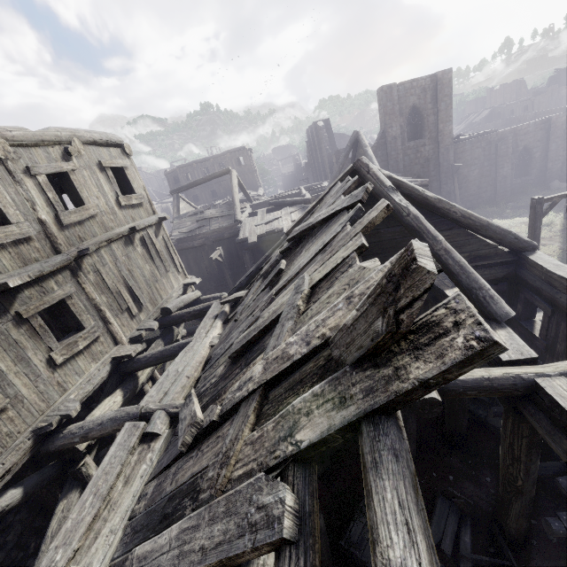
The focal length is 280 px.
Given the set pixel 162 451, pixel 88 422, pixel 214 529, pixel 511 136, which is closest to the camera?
pixel 214 529

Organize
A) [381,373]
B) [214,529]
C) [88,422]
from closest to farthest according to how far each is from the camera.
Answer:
1. [381,373]
2. [214,529]
3. [88,422]

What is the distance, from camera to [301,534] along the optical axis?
4.74ft

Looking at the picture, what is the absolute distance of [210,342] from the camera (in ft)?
22.6

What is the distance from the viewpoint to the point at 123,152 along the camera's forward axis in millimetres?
9930

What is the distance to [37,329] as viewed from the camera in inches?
237

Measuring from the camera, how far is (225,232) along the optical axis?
18.1 metres

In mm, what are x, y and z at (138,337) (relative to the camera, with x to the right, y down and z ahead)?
(-4235, 1567, 8289)

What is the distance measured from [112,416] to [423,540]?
19.2ft

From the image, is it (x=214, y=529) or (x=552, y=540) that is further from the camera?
(x=552, y=540)

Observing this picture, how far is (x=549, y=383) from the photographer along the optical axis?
3994 mm

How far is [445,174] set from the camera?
26.9 meters

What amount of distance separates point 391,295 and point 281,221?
14955mm

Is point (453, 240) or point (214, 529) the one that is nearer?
point (214, 529)

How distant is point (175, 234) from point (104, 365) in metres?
13.0

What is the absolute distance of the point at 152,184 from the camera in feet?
258

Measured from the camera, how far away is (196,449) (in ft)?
10.3

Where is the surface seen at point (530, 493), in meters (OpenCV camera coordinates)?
(4.62, 3.92, 5.30)

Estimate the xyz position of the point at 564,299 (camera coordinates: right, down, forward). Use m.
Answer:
(6.40, 0.37, 6.45)

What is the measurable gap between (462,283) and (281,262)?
3625 millimetres

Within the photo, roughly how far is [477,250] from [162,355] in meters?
8.95

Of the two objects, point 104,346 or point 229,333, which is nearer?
point 229,333

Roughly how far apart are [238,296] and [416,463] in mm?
7058
